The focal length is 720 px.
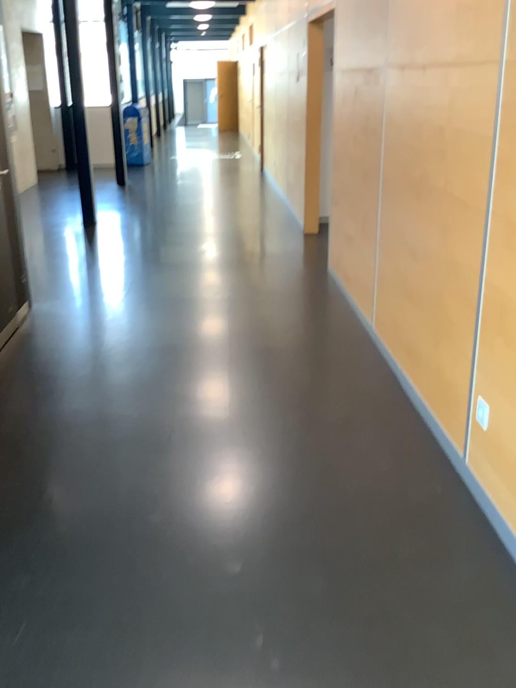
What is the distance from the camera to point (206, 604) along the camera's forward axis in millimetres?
2257

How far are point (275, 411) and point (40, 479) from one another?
1.18 m

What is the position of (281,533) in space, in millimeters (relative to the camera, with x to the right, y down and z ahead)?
(84, 678, 2610)

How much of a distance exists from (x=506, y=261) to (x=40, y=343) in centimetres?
300

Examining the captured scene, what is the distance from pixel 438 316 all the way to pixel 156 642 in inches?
69.7

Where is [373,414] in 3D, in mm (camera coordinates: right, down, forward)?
(561, 341, 3534)

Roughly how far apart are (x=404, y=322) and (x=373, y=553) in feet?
4.86

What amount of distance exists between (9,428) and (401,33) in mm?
2704

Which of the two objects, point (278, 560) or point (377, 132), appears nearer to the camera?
point (278, 560)

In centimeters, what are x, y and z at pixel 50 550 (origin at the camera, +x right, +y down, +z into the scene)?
(-72, 72, 251)

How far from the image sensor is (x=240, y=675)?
199 cm

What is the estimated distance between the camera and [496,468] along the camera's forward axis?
255 cm

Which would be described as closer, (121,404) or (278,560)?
(278,560)

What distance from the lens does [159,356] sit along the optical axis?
13.9 feet

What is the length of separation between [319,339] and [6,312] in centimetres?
196

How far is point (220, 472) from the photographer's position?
3.01 m

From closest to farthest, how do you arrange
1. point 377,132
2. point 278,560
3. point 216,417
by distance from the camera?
1. point 278,560
2. point 216,417
3. point 377,132

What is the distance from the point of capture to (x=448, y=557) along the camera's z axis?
8.15 feet

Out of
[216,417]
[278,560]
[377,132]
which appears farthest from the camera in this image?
[377,132]

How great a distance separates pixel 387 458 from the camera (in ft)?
10.2

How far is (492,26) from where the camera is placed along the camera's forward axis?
2.37 metres

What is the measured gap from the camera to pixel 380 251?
13.5ft
